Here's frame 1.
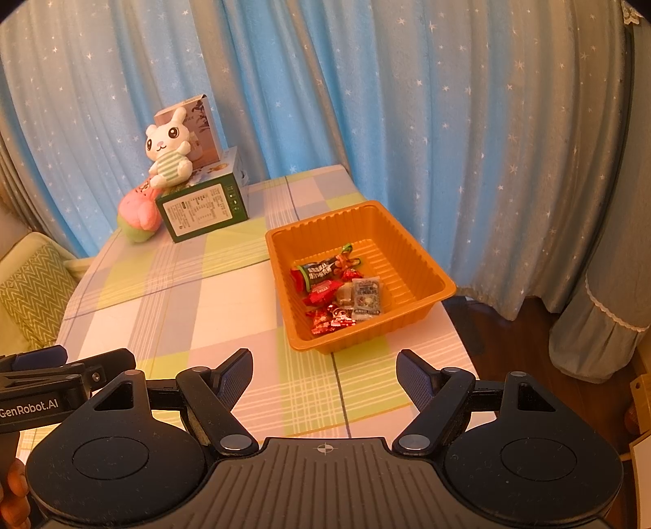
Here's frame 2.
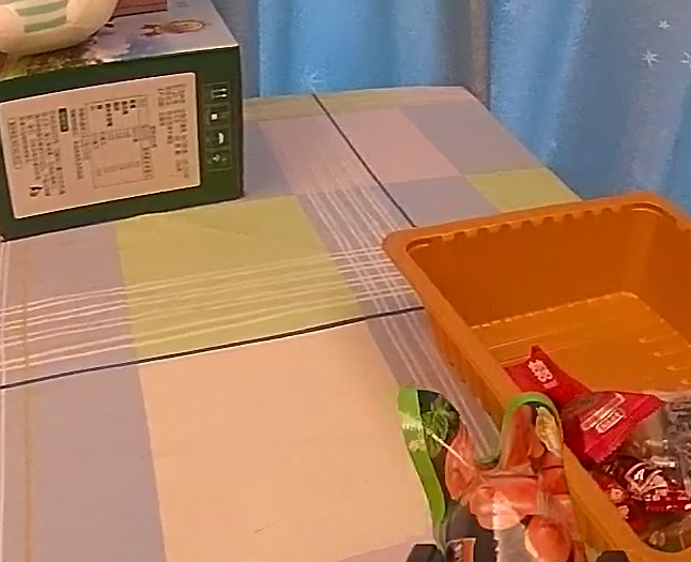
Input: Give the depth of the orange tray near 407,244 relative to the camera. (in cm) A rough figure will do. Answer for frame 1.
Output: 45 cm
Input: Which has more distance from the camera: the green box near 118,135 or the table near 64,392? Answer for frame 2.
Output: the green box
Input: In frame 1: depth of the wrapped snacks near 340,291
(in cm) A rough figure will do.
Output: 45 cm
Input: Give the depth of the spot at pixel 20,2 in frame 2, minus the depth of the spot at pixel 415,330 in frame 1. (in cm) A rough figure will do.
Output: 14 cm
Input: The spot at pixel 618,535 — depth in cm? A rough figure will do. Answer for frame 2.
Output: 29 cm
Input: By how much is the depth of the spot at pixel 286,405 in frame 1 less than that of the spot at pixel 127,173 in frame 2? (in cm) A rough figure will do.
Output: 25 cm
